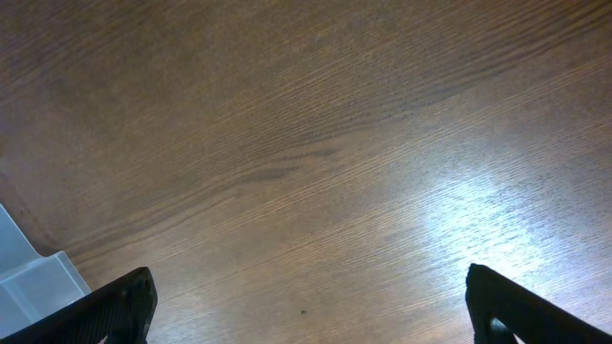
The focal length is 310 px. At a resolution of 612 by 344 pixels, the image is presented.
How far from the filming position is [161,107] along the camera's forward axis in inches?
11.00

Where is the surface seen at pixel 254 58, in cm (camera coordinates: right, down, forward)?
(-4.1, -9.6, 26.6)

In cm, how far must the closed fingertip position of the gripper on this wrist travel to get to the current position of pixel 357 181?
20.3

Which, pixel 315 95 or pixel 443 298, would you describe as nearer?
pixel 315 95

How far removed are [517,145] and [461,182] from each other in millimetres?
58

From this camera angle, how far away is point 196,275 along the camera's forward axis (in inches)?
12.73

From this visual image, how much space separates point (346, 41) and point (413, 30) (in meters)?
0.06

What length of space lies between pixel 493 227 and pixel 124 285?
31.6cm

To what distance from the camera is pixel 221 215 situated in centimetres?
30.5

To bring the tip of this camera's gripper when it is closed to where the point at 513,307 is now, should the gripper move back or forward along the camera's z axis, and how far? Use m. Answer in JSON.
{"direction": "back", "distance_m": 0.024}

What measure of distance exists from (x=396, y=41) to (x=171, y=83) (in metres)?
0.20

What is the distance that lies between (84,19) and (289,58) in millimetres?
178

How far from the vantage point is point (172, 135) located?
0.29m

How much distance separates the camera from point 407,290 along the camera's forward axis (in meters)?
0.32

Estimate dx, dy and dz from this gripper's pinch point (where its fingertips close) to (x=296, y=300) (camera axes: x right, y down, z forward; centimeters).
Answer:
(-0.6, 10.2, 23.2)

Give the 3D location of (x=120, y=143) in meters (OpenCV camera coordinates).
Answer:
(-0.171, -0.025, 0.290)

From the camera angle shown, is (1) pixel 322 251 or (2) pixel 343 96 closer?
(2) pixel 343 96

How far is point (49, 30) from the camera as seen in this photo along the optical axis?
266 millimetres

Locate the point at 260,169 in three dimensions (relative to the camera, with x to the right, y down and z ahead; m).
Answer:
(-0.040, -0.001, 0.291)

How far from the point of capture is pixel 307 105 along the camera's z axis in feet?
0.90

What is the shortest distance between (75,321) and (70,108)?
0.29m

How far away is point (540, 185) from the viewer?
0.28 m

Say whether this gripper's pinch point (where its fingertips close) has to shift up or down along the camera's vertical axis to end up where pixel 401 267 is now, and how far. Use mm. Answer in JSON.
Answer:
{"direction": "down", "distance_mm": 62}

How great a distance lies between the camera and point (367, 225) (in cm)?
30.1

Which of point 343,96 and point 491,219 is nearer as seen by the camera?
point 343,96
